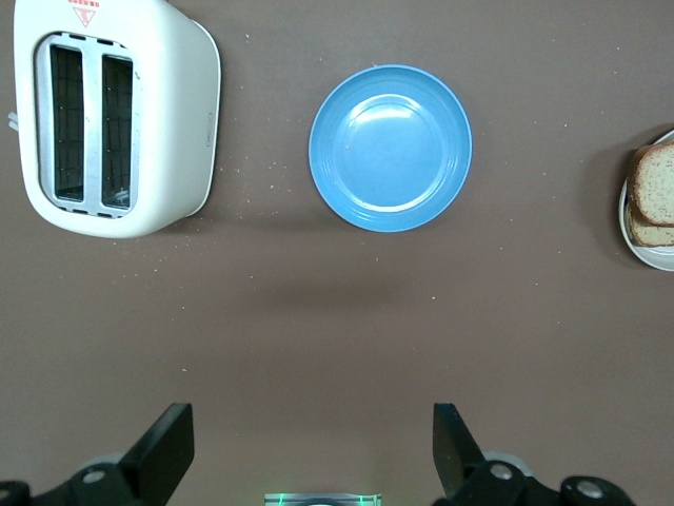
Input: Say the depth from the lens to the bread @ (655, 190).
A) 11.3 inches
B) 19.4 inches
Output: B
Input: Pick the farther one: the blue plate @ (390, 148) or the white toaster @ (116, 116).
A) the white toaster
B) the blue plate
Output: B
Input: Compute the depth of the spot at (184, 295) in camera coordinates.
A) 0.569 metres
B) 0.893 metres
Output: A
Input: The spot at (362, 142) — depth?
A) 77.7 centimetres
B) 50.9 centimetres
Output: B
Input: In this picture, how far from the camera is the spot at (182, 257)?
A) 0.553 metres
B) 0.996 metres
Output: A
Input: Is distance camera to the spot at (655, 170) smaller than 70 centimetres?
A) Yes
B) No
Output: A
